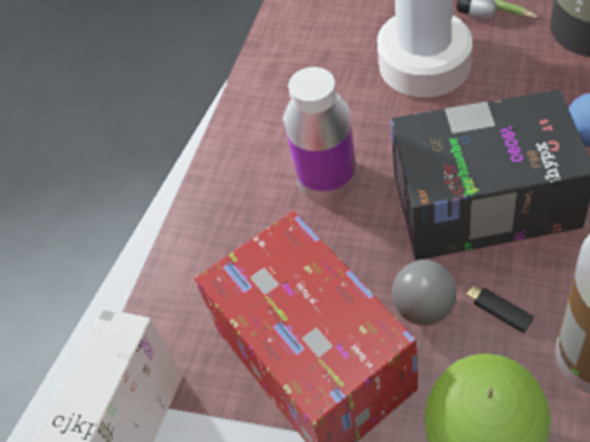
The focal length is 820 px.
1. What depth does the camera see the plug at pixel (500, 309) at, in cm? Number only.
54.8
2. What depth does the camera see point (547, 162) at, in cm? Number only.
53.5
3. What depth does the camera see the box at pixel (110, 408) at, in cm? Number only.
47.8
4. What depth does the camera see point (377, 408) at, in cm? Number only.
50.7
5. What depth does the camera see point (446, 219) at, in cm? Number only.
54.6
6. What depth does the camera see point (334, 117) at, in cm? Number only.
55.9
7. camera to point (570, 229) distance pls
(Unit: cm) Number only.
57.9
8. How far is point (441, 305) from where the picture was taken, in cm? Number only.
52.9
